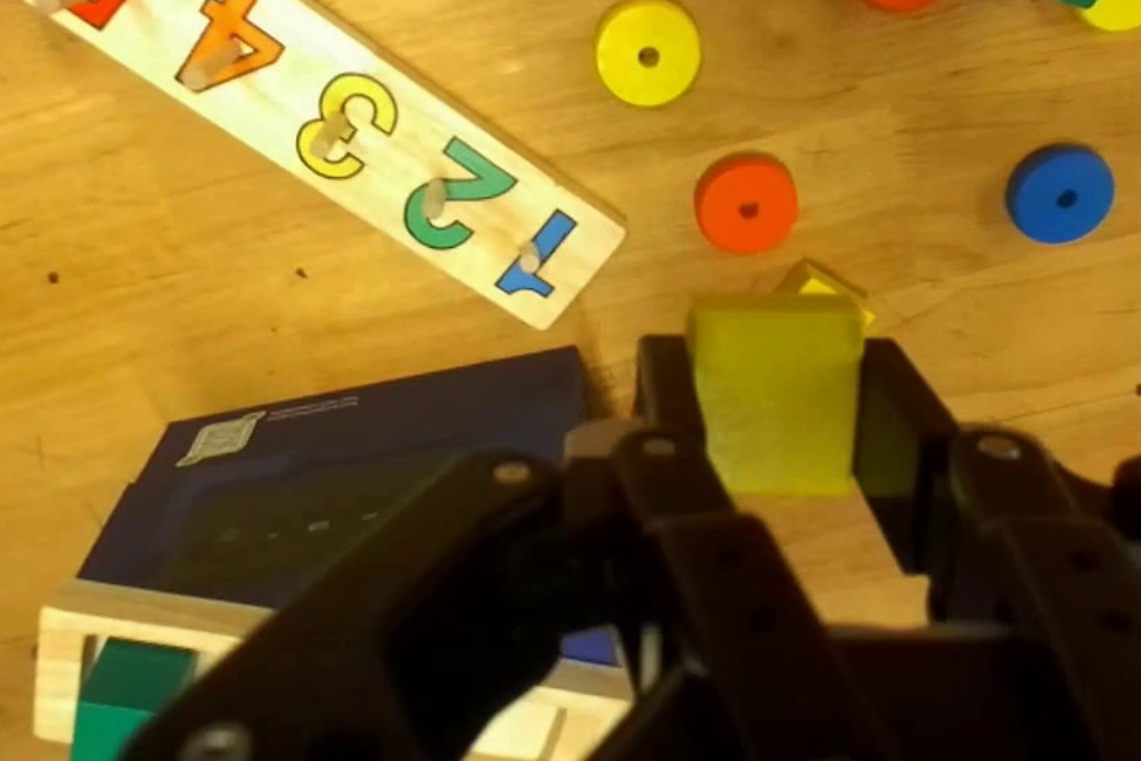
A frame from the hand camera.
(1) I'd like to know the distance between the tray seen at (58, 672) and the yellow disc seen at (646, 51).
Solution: 26.3 centimetres
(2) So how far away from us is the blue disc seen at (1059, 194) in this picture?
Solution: 37.6 centimetres
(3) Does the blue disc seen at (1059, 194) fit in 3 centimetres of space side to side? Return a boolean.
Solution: False
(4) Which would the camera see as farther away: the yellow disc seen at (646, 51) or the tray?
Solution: The yellow disc
